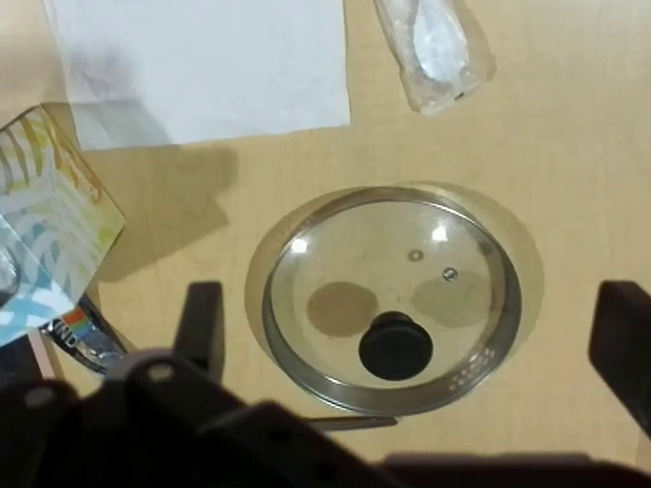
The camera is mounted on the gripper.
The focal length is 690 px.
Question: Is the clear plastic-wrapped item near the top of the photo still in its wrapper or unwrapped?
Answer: It is still in its clear plastic wrapper.

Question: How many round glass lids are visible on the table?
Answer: One

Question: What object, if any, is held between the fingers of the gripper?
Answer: Nothing

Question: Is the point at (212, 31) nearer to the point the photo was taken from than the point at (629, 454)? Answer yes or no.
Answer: yes

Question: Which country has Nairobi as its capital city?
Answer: Nairobi is the capital city of Kenya.

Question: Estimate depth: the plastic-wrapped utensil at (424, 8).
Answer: I'd say 46.2 centimetres.

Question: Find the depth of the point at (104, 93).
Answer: Somewhere near 50.0 centimetres.

